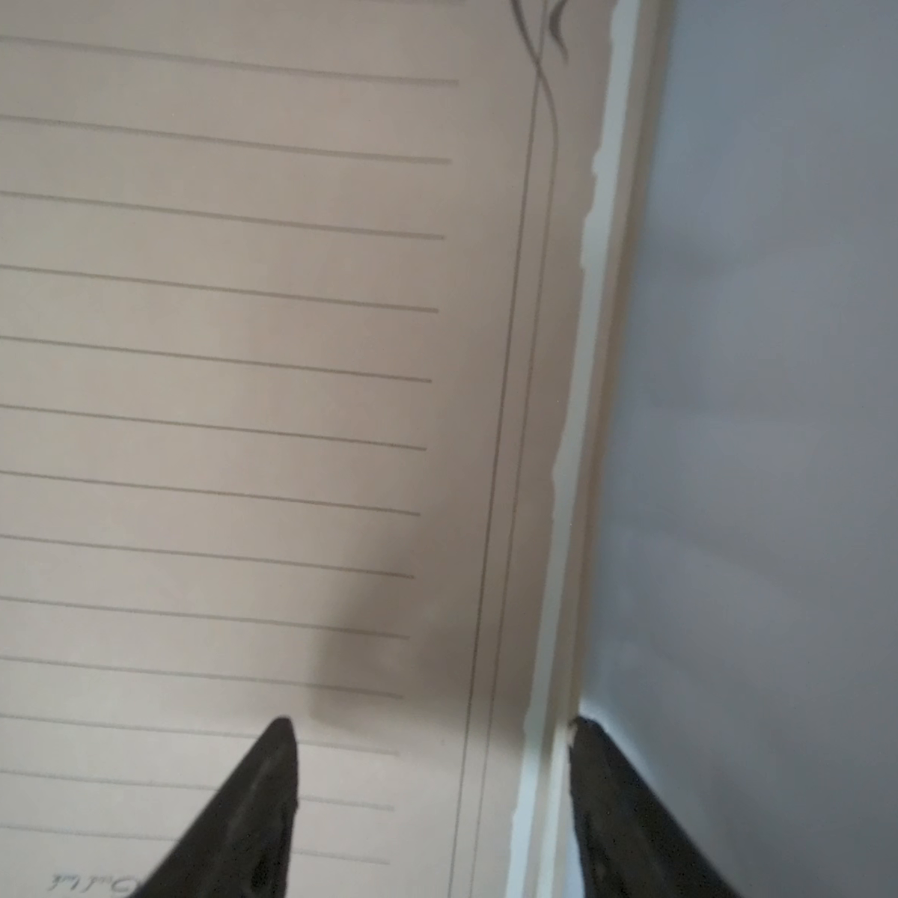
Along the gripper's pointing direction, the top sheet at (117, 388) lies ahead of the fingertips by 0.025 metres.
Centering the tool tip on the top sheet at (117, 388) calls for a sideways translation of 0.059 metres left.
For pointing at the top sheet at (117, 388), the required shift in the wrist image is up.
